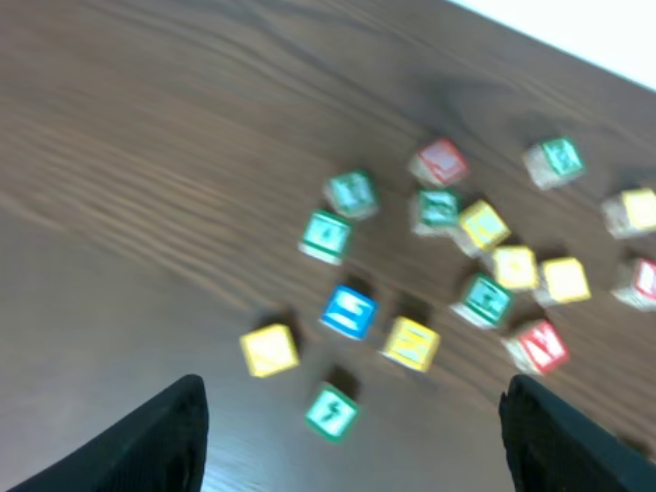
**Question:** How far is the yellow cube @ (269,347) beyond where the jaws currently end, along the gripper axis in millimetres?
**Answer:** 187 mm

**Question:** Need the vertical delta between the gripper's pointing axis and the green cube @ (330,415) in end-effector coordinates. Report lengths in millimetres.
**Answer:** down: 178 mm

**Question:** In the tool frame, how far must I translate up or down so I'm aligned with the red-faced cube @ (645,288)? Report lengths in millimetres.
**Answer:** down: 124 mm

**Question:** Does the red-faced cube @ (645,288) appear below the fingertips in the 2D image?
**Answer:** no

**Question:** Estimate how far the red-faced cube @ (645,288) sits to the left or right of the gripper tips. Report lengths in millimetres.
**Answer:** right: 239 mm

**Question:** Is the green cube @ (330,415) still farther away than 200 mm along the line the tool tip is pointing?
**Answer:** no

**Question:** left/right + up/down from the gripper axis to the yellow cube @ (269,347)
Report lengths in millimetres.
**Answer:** left: 58 mm; down: 139 mm

